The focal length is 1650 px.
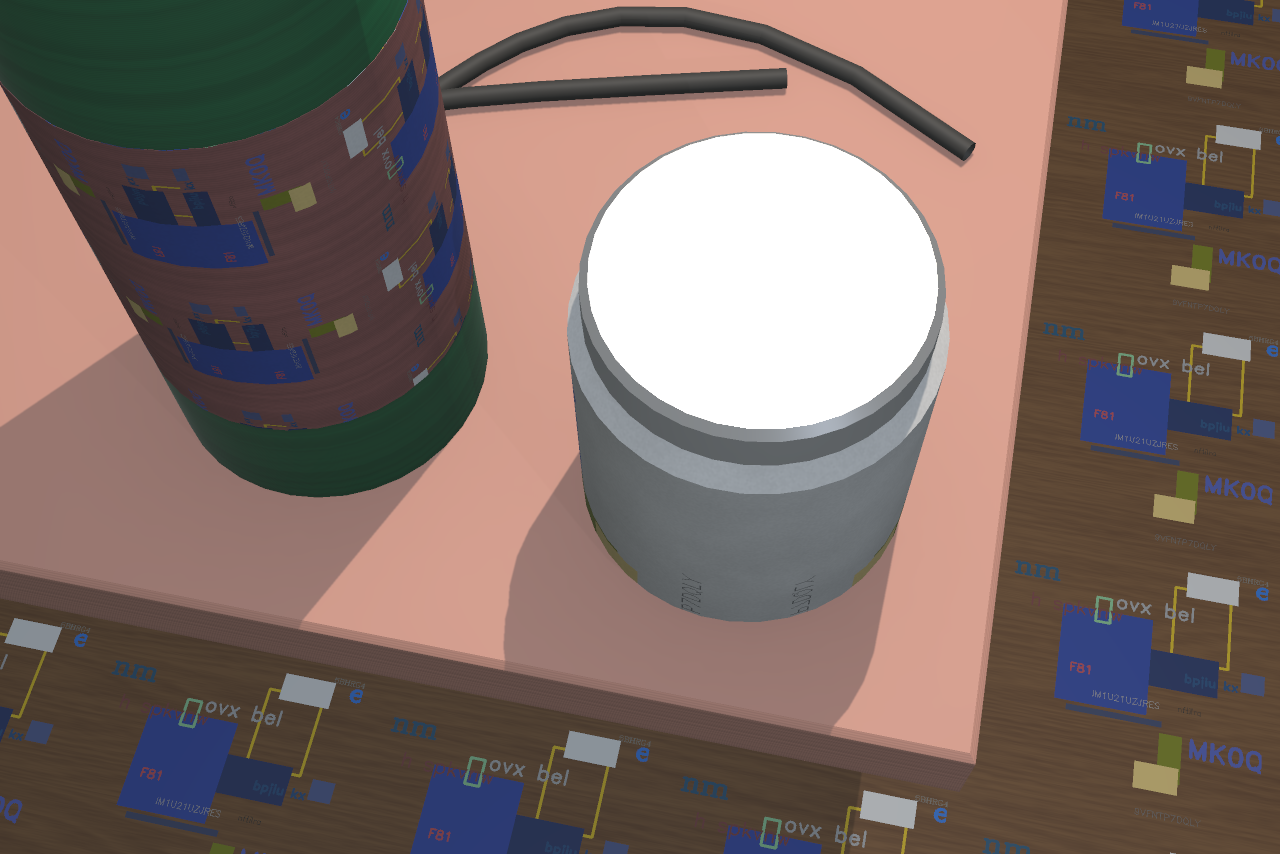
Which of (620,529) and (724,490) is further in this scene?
(620,529)

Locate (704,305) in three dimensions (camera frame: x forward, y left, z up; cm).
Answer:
(35.4, -1.4, 2.6)

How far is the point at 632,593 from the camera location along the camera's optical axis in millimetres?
435

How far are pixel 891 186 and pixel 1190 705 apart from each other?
0.864 m

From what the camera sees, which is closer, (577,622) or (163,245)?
(163,245)

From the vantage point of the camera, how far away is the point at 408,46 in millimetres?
334

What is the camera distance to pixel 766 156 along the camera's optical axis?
1.222 ft

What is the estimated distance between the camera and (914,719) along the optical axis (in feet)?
1.371

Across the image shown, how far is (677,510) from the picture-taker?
0.373m

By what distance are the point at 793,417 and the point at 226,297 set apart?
12.6 cm

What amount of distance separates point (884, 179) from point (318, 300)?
0.424ft

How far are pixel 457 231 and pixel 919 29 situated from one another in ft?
0.638

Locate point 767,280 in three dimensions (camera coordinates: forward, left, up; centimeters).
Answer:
(35.7, -2.8, 3.2)

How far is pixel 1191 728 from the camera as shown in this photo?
1124 mm

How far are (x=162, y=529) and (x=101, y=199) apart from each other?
0.135 metres

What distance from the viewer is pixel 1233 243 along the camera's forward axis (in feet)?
4.282

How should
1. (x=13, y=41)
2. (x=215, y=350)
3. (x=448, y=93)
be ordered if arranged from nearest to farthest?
(x=13, y=41)
(x=215, y=350)
(x=448, y=93)

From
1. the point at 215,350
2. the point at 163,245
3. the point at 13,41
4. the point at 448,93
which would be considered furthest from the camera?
the point at 448,93

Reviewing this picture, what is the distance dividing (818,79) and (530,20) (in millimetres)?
94

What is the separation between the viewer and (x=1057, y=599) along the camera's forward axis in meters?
1.169

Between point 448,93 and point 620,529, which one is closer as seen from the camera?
point 620,529

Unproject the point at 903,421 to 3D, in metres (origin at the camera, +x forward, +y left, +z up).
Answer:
(0.361, -0.058, 0.001)

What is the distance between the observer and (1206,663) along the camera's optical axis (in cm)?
114.5
